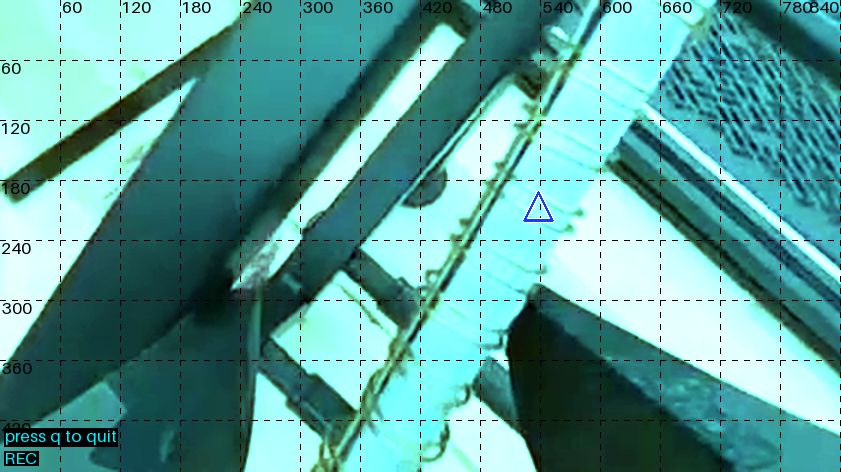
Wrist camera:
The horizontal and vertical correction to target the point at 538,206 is 1.4 centimetres right and 2.5 centimetres up.
